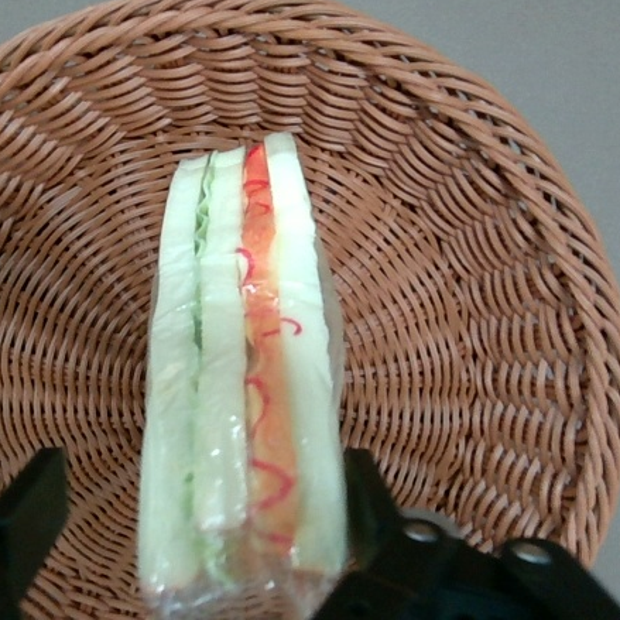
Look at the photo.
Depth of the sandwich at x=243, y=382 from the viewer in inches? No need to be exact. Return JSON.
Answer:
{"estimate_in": 5}
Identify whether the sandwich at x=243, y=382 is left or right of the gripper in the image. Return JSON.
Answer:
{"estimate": "right"}
